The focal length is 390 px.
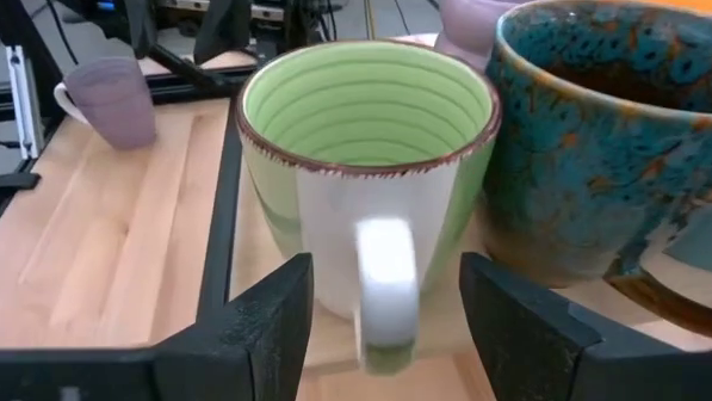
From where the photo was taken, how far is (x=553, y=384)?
6.5 centimetres

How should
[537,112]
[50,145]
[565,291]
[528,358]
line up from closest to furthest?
[528,358]
[537,112]
[565,291]
[50,145]

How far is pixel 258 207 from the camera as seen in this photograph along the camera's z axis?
9.53 inches

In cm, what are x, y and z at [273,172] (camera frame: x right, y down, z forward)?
(-2.5, -0.9, 11.8)

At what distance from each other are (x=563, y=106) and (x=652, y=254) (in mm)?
82

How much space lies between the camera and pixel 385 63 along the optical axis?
16.5 cm

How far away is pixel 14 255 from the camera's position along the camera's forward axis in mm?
397

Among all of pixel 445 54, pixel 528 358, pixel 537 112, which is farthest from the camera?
pixel 445 54

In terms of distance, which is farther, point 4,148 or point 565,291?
point 4,148

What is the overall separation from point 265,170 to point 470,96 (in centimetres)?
8.0

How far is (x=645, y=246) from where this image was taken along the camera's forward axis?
14.3 centimetres

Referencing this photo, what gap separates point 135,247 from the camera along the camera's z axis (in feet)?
1.325

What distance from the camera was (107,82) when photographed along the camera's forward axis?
45.8 cm

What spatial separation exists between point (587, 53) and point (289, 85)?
139 mm

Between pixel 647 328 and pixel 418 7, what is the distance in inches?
140.43

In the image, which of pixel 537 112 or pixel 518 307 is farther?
pixel 537 112

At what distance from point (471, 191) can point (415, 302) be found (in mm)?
45

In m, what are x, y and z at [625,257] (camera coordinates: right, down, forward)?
(0.106, 0.022, 0.150)

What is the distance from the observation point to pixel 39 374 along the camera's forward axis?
0.111ft

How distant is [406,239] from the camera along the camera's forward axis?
0.359 ft

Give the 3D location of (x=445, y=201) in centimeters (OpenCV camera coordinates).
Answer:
(2.8, 0.0, 12.0)

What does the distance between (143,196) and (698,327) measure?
498 mm

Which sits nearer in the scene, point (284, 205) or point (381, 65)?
point (284, 205)
